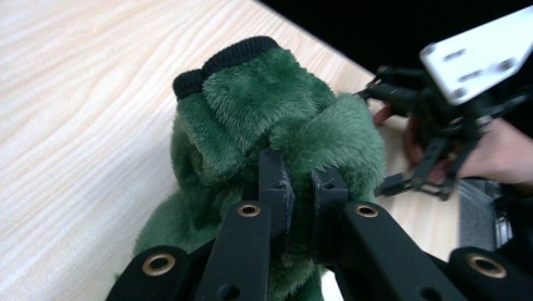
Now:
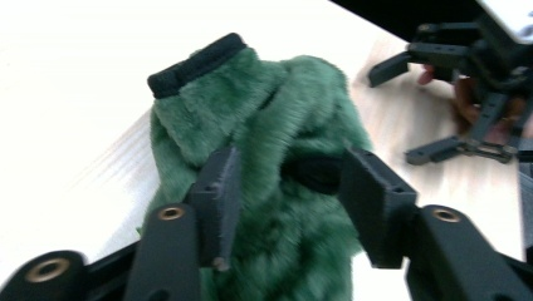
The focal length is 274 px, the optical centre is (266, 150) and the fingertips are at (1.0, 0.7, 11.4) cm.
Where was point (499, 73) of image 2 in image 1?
[441, 119]
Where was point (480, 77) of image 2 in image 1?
[426, 121]
